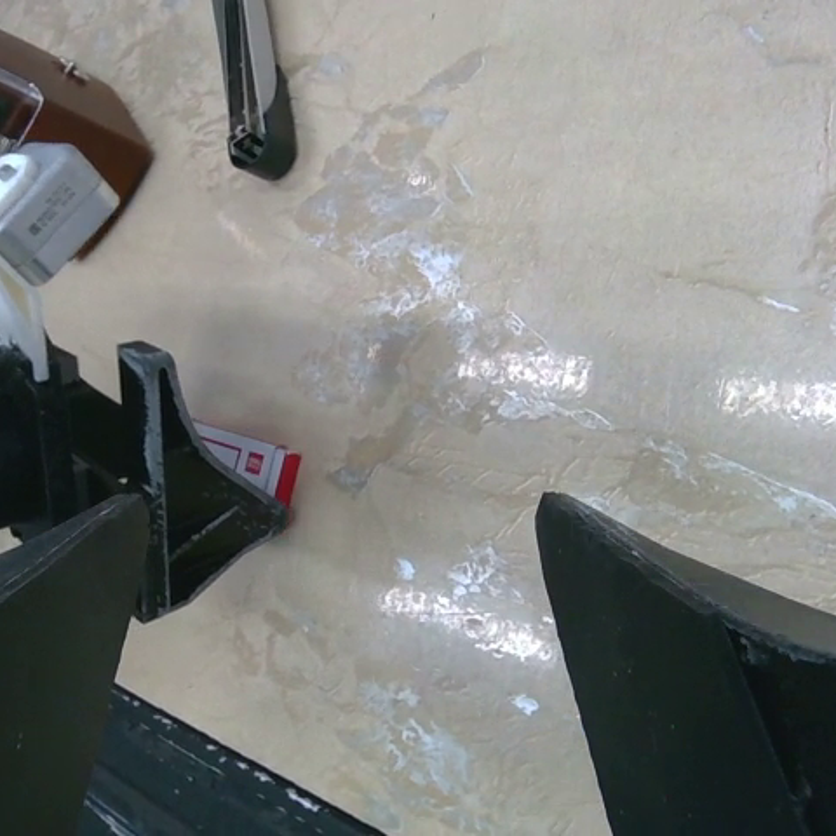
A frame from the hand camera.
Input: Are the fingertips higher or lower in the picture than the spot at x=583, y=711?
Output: higher
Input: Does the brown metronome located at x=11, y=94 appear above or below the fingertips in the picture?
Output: above
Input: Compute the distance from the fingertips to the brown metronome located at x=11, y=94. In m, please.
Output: 0.339 m
